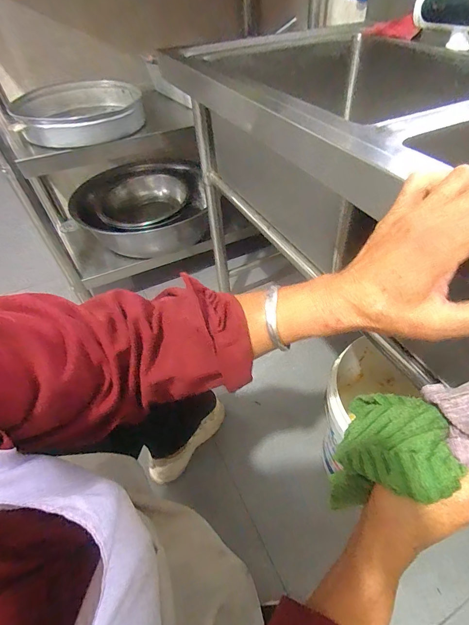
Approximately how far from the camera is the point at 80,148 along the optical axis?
3.106 feet

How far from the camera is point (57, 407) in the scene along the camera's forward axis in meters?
0.27

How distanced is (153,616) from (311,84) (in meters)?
1.05

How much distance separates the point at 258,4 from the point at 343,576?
172.9cm

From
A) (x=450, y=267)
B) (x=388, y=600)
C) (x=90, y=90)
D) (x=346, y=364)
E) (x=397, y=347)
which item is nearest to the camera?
(x=450, y=267)

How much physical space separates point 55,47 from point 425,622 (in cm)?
189.3

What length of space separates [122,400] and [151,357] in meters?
0.05

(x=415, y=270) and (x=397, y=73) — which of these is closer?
(x=415, y=270)

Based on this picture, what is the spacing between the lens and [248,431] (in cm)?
94.6

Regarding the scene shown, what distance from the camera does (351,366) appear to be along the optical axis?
26.67 inches

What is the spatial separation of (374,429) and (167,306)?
23.3cm

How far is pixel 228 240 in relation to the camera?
4.448 ft

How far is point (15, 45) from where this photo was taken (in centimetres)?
116.1

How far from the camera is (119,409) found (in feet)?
1.01

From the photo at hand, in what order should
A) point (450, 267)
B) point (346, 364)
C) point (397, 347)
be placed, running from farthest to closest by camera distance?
point (346, 364) > point (397, 347) > point (450, 267)

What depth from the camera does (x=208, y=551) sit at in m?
0.49

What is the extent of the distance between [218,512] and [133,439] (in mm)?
284

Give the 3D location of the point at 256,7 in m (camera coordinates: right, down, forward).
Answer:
(0.094, -1.158, 1.312)

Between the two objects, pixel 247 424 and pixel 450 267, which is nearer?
pixel 450 267

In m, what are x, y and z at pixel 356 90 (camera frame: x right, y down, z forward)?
(0.321, -0.569, 0.854)

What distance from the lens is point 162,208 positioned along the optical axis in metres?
1.40

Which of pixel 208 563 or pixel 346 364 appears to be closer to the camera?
pixel 208 563

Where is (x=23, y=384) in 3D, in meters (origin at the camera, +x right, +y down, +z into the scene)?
(-0.142, 0.050, 0.232)
